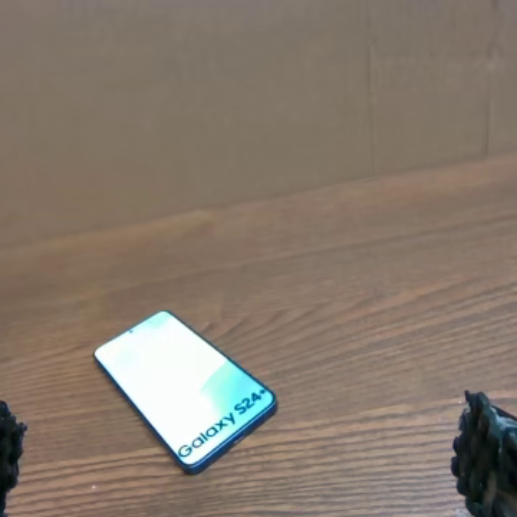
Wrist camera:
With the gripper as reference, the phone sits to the left.
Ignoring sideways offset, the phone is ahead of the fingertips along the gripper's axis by 179 millimeters.
